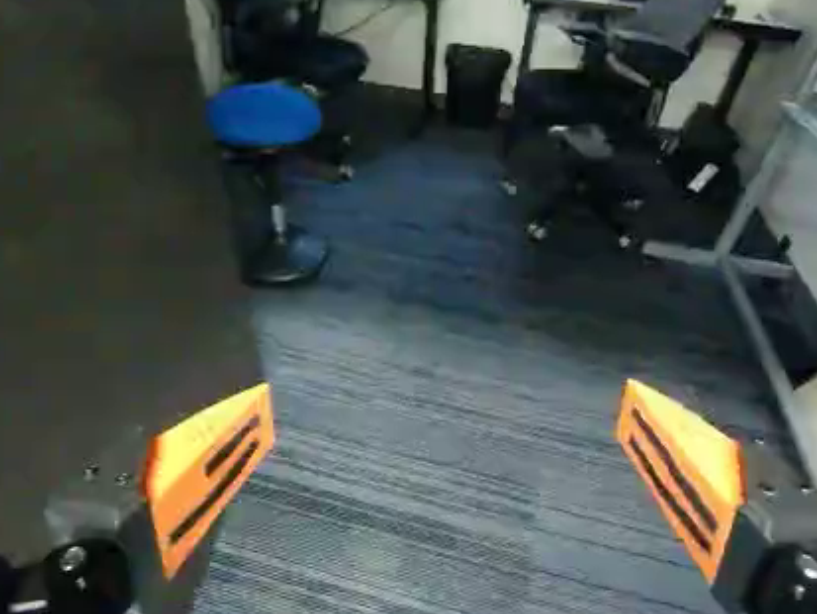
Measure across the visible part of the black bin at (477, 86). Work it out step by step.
True size ~ 32.0 cm
Edge pixels: (448, 83), (501, 90)
Apparent size = sqrt((501 - 448)**2 + (90 - 83)**2) = 53 px
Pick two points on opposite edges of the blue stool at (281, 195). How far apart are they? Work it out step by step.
True size ~ 61.2 cm
Edge pixels: (256, 83), (302, 282)
Apparent size = sqrt((302 - 256)**2 + (282 - 83)**2) = 204 px
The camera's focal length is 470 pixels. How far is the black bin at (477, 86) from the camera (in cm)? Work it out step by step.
Depth = focal length * true size / apparent size = 470 * 32.0 / 53 = 283.8 cm
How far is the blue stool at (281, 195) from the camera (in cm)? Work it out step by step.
Depth = focal length * true size / apparent size = 470 * 61.2 / 204 = 141.0 cm
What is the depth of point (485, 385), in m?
1.36
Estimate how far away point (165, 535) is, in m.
0.12
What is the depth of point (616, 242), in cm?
198.8
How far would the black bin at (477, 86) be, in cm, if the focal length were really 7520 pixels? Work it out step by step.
Depth = focal length * true size / apparent size = 7520 * 32.0 / 53 = 4540.4 cm
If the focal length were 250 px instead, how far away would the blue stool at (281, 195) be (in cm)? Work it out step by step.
Depth = focal length * true size / apparent size = 250 * 61.2 / 204 = 75.0 cm
